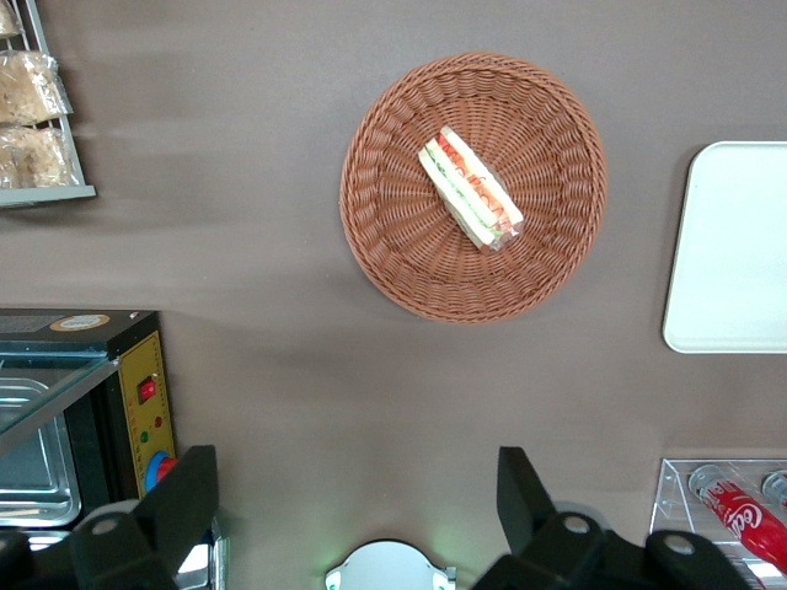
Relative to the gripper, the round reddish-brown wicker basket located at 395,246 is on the right.
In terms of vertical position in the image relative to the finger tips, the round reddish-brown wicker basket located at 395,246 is further up.
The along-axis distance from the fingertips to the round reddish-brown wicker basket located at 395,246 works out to 43 cm.
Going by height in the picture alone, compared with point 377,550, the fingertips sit higher.
